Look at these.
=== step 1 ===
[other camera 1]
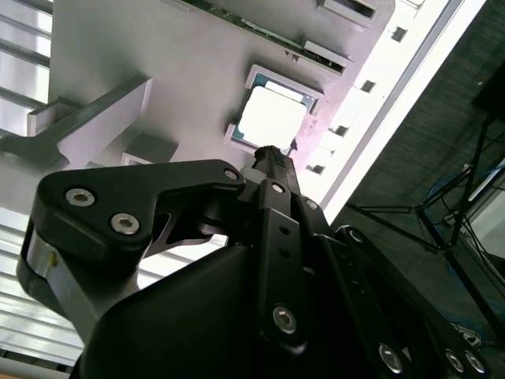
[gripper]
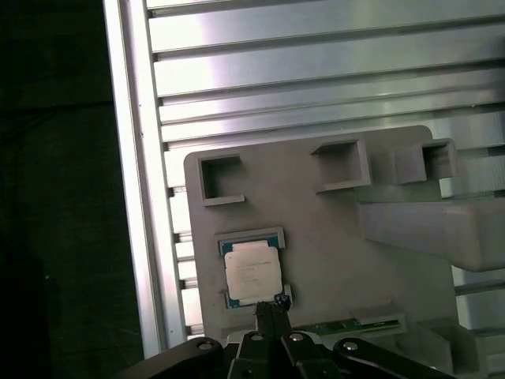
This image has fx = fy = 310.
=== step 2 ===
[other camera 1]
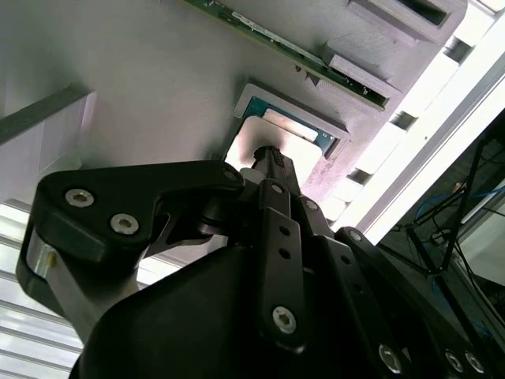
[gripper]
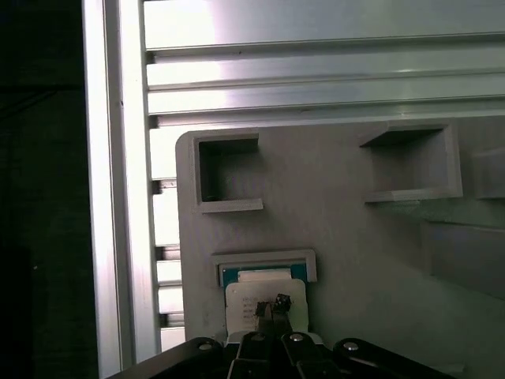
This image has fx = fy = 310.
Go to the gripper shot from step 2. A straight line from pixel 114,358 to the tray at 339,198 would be 0.164 m long.
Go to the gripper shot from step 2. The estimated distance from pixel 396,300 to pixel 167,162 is 0.159 m.
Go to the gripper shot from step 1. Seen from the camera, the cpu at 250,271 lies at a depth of 0.248 m.
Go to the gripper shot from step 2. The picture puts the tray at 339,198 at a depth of 0.183 m.
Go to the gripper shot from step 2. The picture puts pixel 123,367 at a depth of 0.185 m.
